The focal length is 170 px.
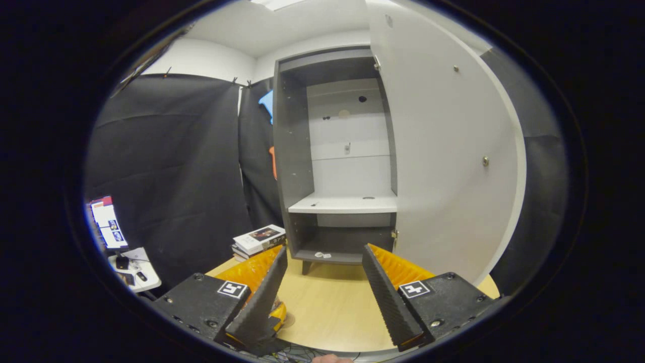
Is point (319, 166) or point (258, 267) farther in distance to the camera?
point (319, 166)

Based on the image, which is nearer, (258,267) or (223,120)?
(258,267)

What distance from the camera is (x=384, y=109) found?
57.6cm

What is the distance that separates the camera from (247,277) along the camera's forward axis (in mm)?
85

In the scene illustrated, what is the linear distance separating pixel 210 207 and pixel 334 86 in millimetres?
1006

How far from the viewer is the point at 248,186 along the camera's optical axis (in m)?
1.035

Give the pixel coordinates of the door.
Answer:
[443, 151]

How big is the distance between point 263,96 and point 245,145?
17.24 inches

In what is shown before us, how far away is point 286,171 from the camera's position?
50.4 centimetres

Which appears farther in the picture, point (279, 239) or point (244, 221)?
point (244, 221)

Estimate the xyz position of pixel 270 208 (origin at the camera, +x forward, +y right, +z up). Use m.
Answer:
(1.010, -0.347, -0.172)

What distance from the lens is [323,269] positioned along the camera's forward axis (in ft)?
1.936

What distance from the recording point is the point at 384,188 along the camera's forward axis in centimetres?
64.3

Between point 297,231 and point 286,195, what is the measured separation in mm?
161

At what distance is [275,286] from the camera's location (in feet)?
0.316

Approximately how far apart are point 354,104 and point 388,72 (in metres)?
0.339

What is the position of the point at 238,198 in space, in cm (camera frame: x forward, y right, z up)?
(99.7, -58.3, -10.6)

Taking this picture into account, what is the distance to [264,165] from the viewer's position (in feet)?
3.242
